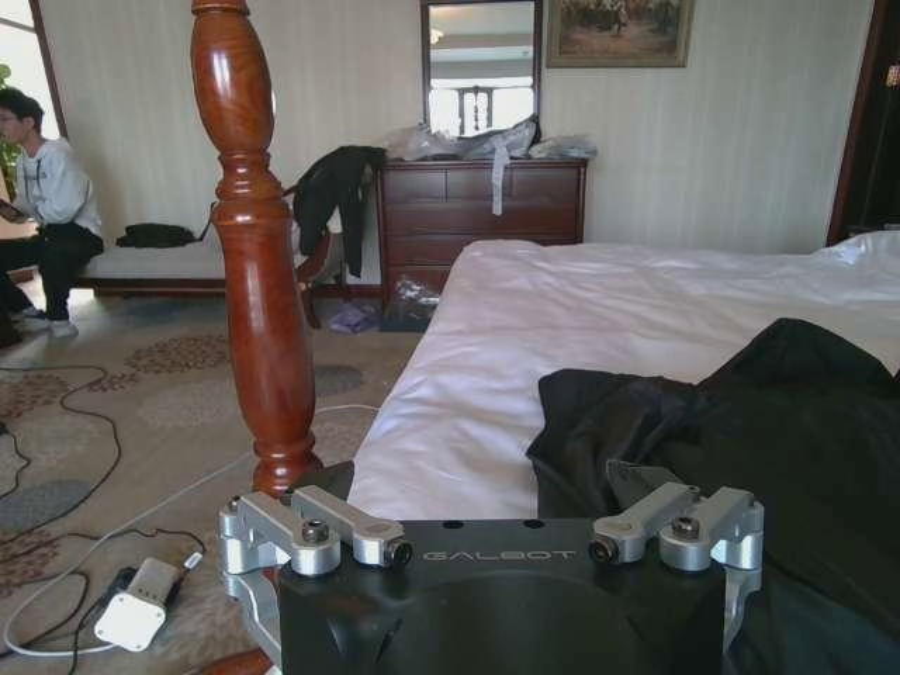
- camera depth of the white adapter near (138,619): 1.03 m.
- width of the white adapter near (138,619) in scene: 0.10 m.
